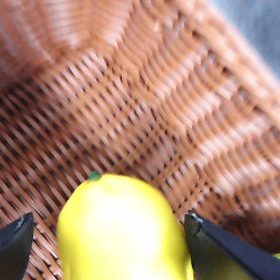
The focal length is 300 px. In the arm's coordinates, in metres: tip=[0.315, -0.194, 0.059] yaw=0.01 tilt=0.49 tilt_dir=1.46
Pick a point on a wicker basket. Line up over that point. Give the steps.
Wicker basket: pixel (172, 113)
Spot straight below the gripper: (110, 221)
Offset right in the image ~ 0.038 m
Offset up in the image ~ 0.058 m
Image right, in the arm's axes = (cos(yaw), sin(yaw)) = (cos(0.01), sin(0.01)) = (1.000, 0.010)
Image up, in the arm's axes = (-sin(yaw), cos(yaw)) = (-0.010, 1.000)
Move = offset right * image right + offset up * image up = 0.038 * (1.000, 0.010) + 0.058 * (-0.010, 1.000) = (0.037, 0.058) m
Goal = tip + move = (0.315, -0.194) + (0.037, 0.058) = (0.352, -0.136) m
Distance to move = sqrt(0.037**2 + 0.058**2) = 0.069 m
Lined up before the move (within 0.02 m)? 0.069 >= 0.02, so no
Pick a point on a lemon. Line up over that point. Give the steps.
Lemon: pixel (122, 260)
Spot straight below the gripper: (110, 221)
Offset right in the image ~ 0.003 m
Offset up in the image ~ -0.012 m
Image right, in the arm's axes = (cos(yaw), sin(yaw)) = (cos(0.01), sin(0.01)) = (1.000, 0.010)
Image up, in the arm's axes = (-sin(yaw), cos(yaw)) = (-0.010, 1.000)
Move = offset right * image right + offset up * image up = 0.003 * (1.000, 0.010) + (-0.012) * (-0.010, 1.000) = (0.003, -0.012) m
Goal = tip + move = (0.315, -0.194) + (0.003, -0.012) = (0.318, -0.206) m
Distance to move = sqrt(0.003**2 + (-0.012)**2) = 0.012 m
Lined up before the move (within 0.02 m)? 0.012 < 0.02, so yes
